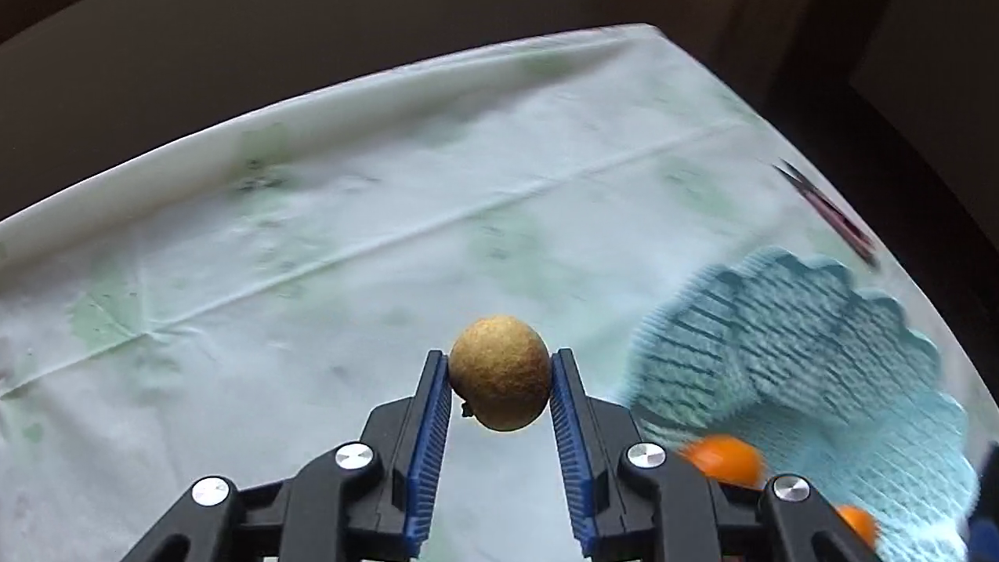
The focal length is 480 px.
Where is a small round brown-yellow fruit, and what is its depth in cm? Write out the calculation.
Location: (500, 385)
Opposite edges: (475, 322), (529, 424)
Size in the image = sqrt((529 - 475)**2 + (424 - 322)**2) = 115 px
Real size ~ 2.8 cm
Depth = focal length * real size / size in the image = 480 * 2.8 / 115 = 11.7 cm
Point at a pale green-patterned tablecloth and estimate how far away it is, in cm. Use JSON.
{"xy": [347, 234], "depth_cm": 24.3}
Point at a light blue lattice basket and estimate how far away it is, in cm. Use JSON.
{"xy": [818, 351], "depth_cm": 20.9}
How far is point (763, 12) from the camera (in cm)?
67.8
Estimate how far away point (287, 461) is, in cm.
17.3
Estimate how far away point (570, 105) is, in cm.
33.3
